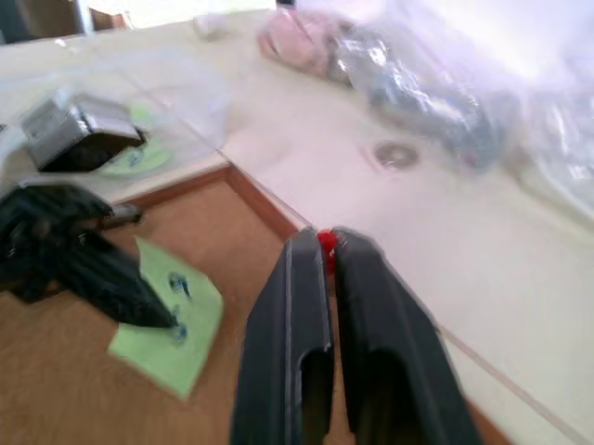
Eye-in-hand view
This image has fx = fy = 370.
- If you measured straight from point [37, 137] to point [189, 317] with a ruler, what would you get in meters? Answer in JSON.
- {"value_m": 0.115}
- Along the viewing direction, how far away is point [37, 137] in meters? Answer in JSON.
- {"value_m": 0.171}
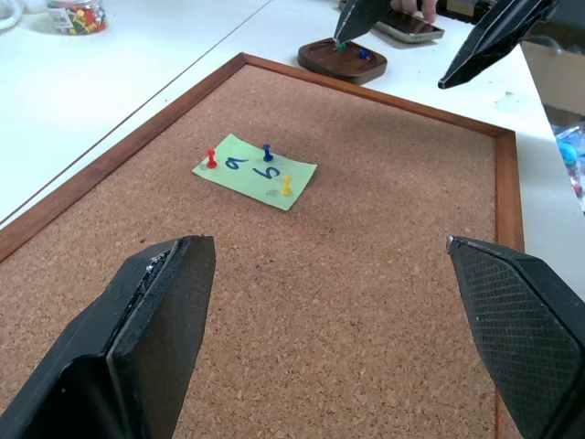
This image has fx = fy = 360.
- If you measured straight from point [288, 347] to the tray located at [344, 60] with a ruler, what would you get in meters? Answer in JSON.
- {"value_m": 0.354}
- Along the viewing direction, how far away is the tray located at [344, 60] in meters? Answer in JSON.
- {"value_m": 0.421}
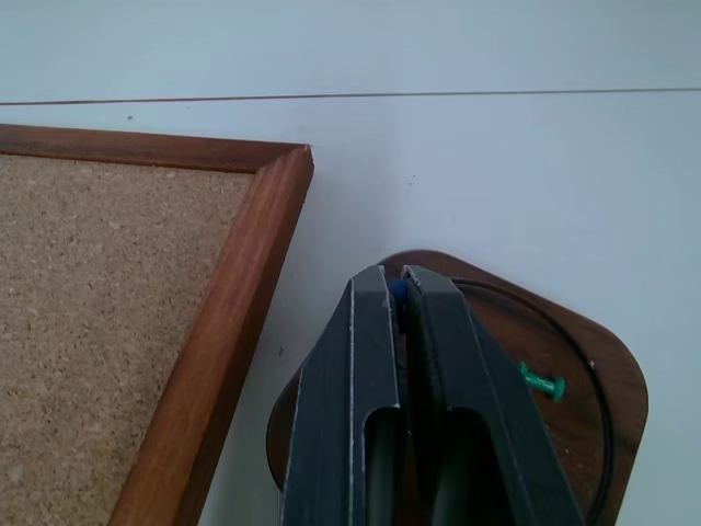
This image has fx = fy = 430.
- If you measured straight from the brown tray located at [597, 377] to the green pushpin located at [543, 381] with a ruler, what would you get in meters? Answer in JSON.
- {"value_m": 0.016}
- Along the viewing direction, how far away is the green pushpin located at [543, 381] in meters? Answer in JSON.
- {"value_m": 0.119}
